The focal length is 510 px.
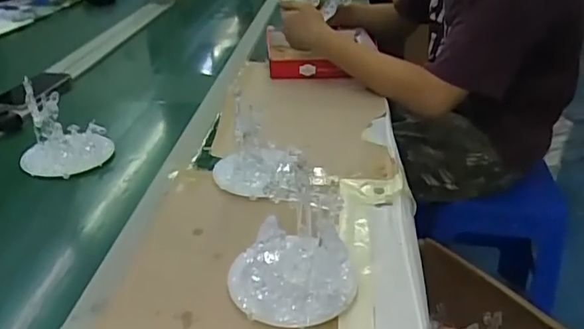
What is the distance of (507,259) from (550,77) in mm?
723

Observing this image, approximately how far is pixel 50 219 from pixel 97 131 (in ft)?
0.488

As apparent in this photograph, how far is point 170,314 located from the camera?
49.4 centimetres

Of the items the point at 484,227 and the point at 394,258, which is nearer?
the point at 394,258

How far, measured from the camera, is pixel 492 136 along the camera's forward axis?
3.398 ft

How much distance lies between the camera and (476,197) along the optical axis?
118.4cm

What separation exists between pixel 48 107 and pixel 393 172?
522 millimetres

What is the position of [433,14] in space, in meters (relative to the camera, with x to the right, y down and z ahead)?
(0.282, -0.299, 1.023)

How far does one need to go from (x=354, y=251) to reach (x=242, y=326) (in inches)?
5.84

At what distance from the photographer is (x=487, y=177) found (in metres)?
1.098

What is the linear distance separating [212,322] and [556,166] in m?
1.485

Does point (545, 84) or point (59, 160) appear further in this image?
point (545, 84)

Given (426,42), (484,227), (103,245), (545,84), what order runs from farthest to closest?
(484,227), (426,42), (545,84), (103,245)

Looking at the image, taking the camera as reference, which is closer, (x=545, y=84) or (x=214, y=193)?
(x=214, y=193)

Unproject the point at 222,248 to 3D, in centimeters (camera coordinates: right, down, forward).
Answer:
(-8.1, 9.8, 59.9)

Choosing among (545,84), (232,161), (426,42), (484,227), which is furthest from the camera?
(484,227)

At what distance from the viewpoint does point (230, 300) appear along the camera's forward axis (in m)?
0.509

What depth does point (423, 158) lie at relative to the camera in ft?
3.369

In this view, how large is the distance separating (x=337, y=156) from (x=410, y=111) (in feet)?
0.576

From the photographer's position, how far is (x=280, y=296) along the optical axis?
1.635 feet

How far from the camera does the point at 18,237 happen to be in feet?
2.394

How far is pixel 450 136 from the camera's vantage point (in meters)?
1.021

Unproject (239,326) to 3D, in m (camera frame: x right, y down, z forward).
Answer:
(-0.050, 0.152, 0.484)
